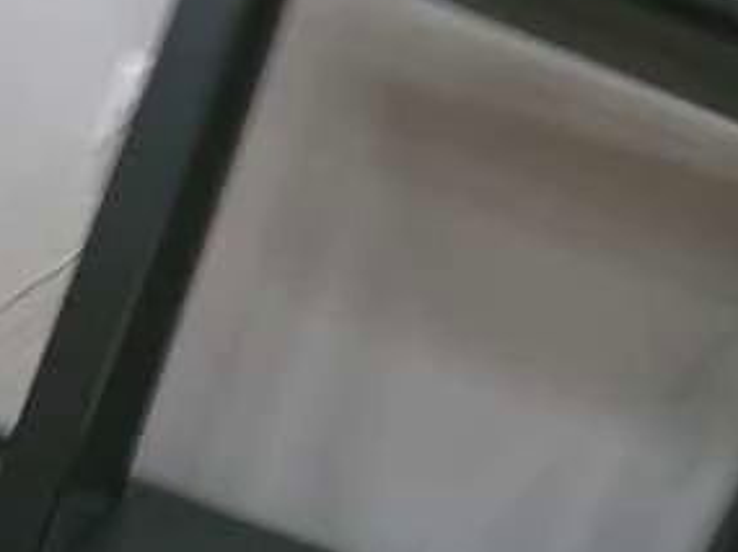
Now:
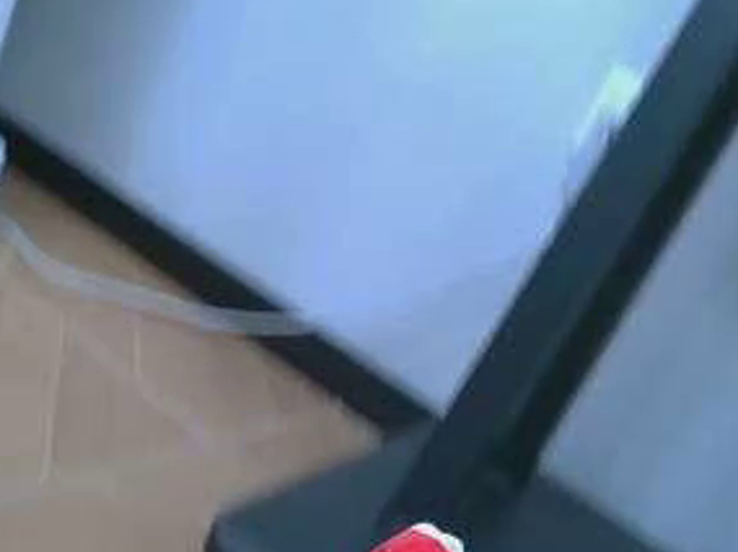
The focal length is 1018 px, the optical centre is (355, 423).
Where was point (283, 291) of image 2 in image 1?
out of view
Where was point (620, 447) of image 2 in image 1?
[211, 434]
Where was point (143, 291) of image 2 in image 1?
out of view
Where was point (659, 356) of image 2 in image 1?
[229, 338]
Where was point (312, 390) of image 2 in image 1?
out of view
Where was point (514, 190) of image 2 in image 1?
[48, 192]
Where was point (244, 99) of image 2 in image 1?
out of view
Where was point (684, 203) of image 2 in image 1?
[218, 188]
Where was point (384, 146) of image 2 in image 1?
out of view
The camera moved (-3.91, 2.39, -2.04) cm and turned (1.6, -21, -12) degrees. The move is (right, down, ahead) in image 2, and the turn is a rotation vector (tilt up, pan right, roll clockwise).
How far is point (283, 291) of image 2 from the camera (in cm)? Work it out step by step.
Match in image 1: out of view, so can't triangulate
Depth by eye ~ 114.6 cm
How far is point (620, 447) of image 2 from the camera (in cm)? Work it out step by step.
Match in image 1: (211, 434)
Lens distortion: small
Without the rotation = (211, 434) rotated by (-1.6, 21, 12) degrees = (584, 472)
Parallax in x = 584 - 620 = -36 px
Pixels from centre = 584 - 355 = 229 px
Depth = (focal length * move right - pixels from centre * move ahead) / parallax = (1018 * (-3.91) - 229 * (-2.04)) / (-36) = (-3980.38 - (-467.16)) / (-36) = -3513.22 / (-36) = 97.6 cm
